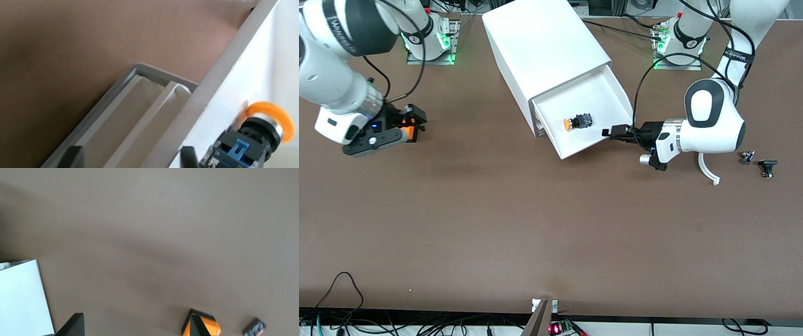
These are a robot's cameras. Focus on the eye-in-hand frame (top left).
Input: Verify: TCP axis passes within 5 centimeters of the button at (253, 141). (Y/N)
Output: N
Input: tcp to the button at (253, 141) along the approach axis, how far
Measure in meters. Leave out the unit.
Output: 0.05
